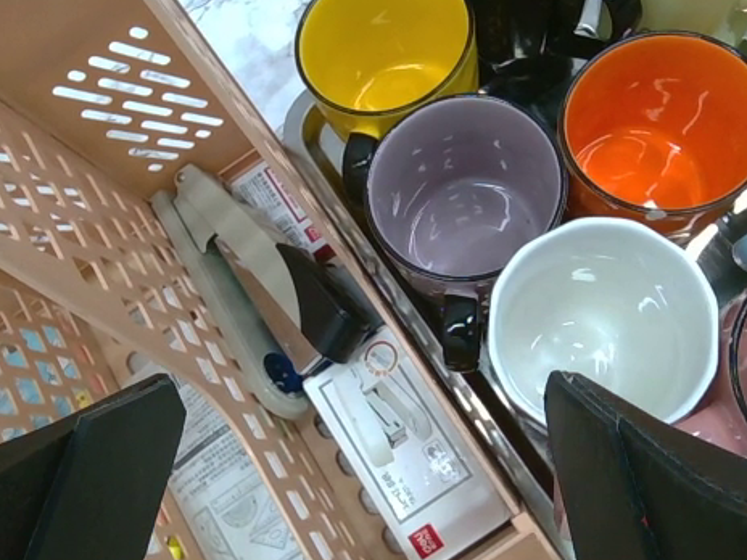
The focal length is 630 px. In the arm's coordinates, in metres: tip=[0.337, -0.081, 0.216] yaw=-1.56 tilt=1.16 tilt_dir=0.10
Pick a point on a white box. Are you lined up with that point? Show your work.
White box: at (435, 494)
Going straight down, the gripper lands at: (438, 439)
Offset right in the picture ≈ -0.001 m
Offset up in the picture ≈ -0.025 m
Picture right, in the arm's axes = (cos(yaw), sin(yaw)) = (cos(-1.56), sin(-1.56)) = (0.011, -1.000)
Picture up, in the arm's axes = (-sin(yaw), cos(yaw)) = (1.000, 0.011)
Move = offset right × picture right + offset up × picture up = -0.001 × (0.011, -1.000) + (-0.025) × (1.000, 0.011) = (-0.025, 0.001) m
New position = tip + move = (0.337, -0.081) + (-0.025, 0.001) = (0.312, -0.080) m
Length of the move = √((-0.025)² + 0.001²) = 0.025 m
Lined up (within 0.02 m)? 0.025 ≥ 0.02, so no
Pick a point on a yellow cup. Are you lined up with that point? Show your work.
Yellow cup: at (383, 34)
Going straight down, the gripper lands at: (438, 439)
Offset right in the picture ≈ -0.024 m
Offset up in the picture ≈ 0.222 m
Picture right, in the arm's axes = (cos(yaw), sin(yaw)) = (cos(-1.56), sin(-1.56)) = (0.011, -1.000)
Picture up, in the arm's axes = (-sin(yaw), cos(yaw)) = (1.000, 0.011)
Move = offset right × picture right + offset up × picture up = -0.024 × (0.011, -1.000) + 0.222 × (1.000, 0.011) = (0.222, 0.026) m
New position = tip + move = (0.337, -0.081) + (0.222, 0.026) = (0.559, -0.055) m
Length of the move = √(0.222² + 0.026²) = 0.224 m
Lined up (within 0.02 m)? 0.224 ≥ 0.02, so no
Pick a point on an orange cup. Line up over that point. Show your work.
Orange cup: at (670, 123)
Going straight down, the gripper lands at: (438, 439)
Offset right in the picture ≈ 0.125 m
Offset up in the picture ≈ 0.158 m
Picture right, in the arm's axes = (cos(yaw), sin(yaw)) = (cos(-1.56), sin(-1.56)) = (0.011, -1.000)
Picture up, in the arm's axes = (-sin(yaw), cos(yaw)) = (1.000, 0.011)
Move = offset right × picture right + offset up × picture up = 0.125 × (0.011, -1.000) + 0.158 × (1.000, 0.011) = (0.159, -0.123) m
New position = tip + move = (0.337, -0.081) + (0.159, -0.123) = (0.496, -0.204) m
Length of the move = √(0.159² + (-0.123)²) = 0.201 m
Lined up before moving (within 0.02 m)? 0.201 ≥ 0.02, so no
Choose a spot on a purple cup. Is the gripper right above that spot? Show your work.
Purple cup: at (467, 184)
Going straight down, the gripper lands at: (438, 439)
Offset right in the picture ≈ 0.019 m
Offset up in the picture ≈ 0.141 m
Picture right, in the arm's axes = (cos(yaw), sin(yaw)) = (cos(-1.56), sin(-1.56)) = (0.011, -1.000)
Picture up, in the arm's axes = (-sin(yaw), cos(yaw)) = (1.000, 0.011)
Move = offset right × picture right + offset up × picture up = 0.019 × (0.011, -1.000) + 0.141 × (1.000, 0.011) = (0.141, -0.017) m
New position = tip + move = (0.337, -0.081) + (0.141, -0.017) = (0.478, -0.098) m
Length of the move = √(0.141² + (-0.017)²) = 0.142 m
Lined up (within 0.02 m)? 0.142 ≥ 0.02, so no
